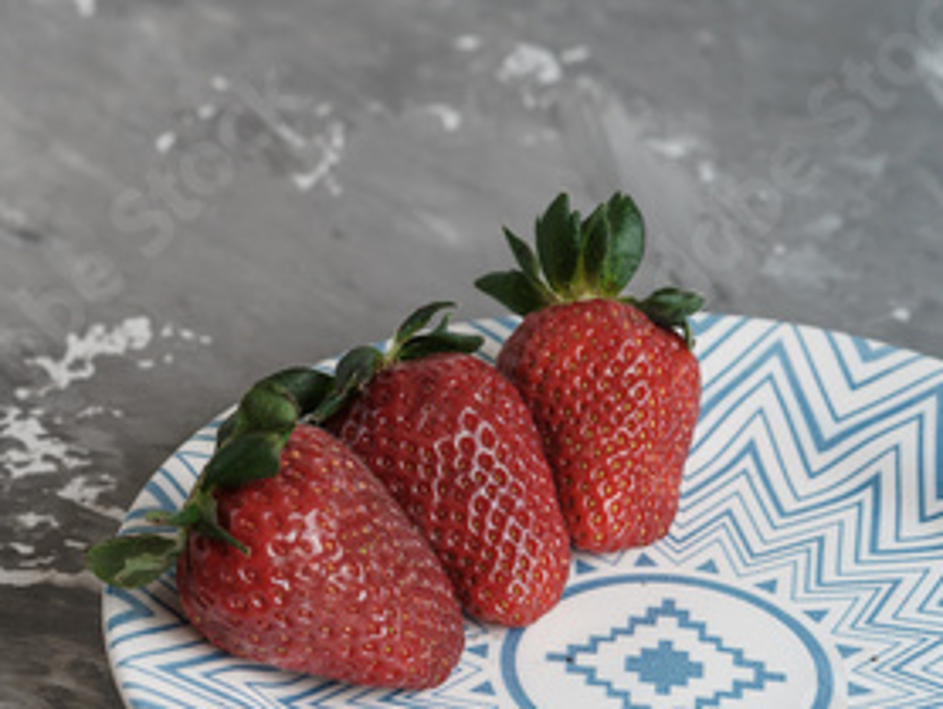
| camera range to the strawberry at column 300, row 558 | 488 mm |
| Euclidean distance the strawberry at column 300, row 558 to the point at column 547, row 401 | 70 mm |
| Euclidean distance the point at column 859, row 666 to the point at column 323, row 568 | 99 mm |
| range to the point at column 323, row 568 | 489 mm |
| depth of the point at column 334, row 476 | 494 mm |
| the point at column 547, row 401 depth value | 537 mm |
